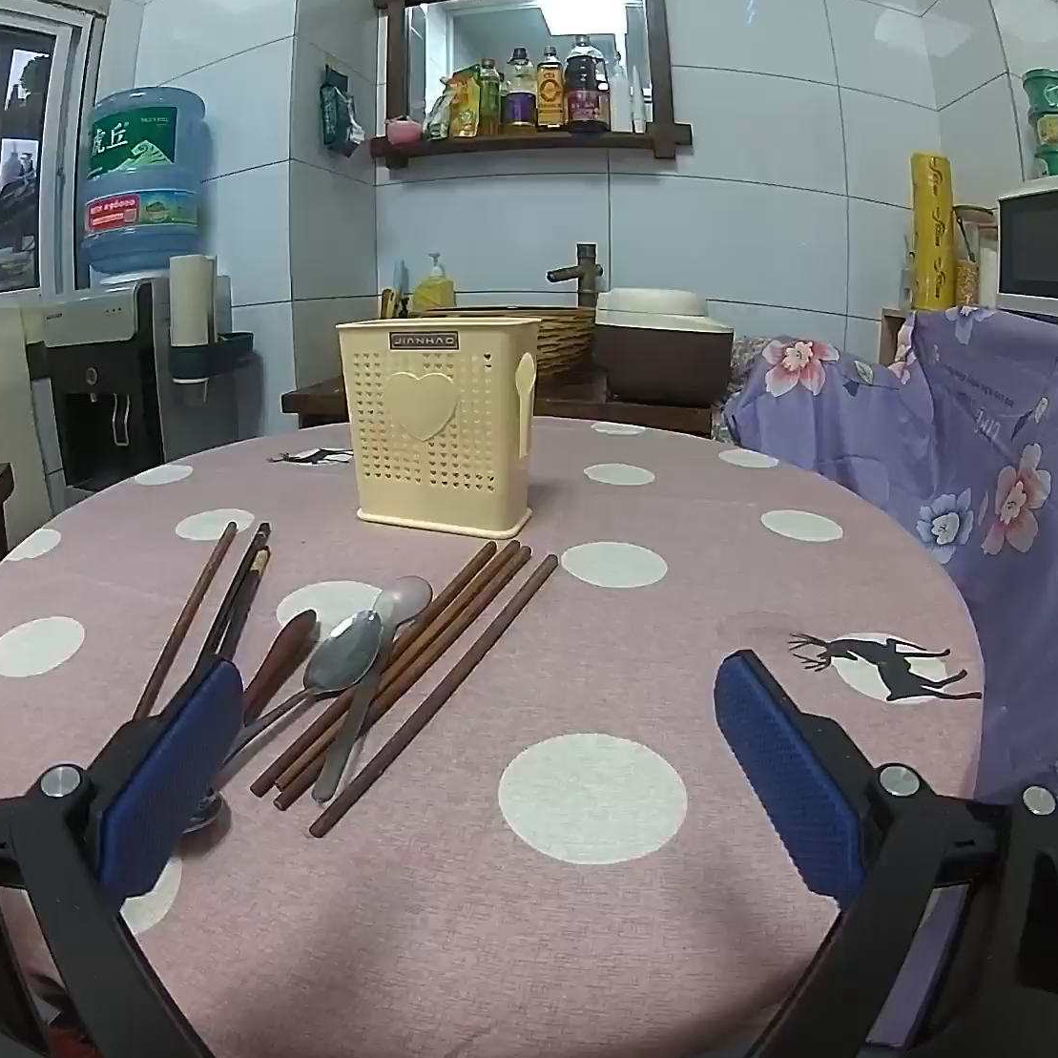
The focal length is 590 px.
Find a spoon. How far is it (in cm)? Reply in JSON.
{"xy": [404, 599], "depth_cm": 31.8}
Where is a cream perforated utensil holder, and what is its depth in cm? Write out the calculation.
Pixel: (441, 392)
Edges: (435, 530), (438, 318)
Apparent size = sqrt((438 - 435)^2 + (530 - 318)^2) = 212 px
True size: about 15.8 cm
Distance = focal length * true size / apparent size = 590 * 15.8 / 212 = 44.0 cm
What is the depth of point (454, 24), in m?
1.18
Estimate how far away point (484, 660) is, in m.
0.29
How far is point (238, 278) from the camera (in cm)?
111.7
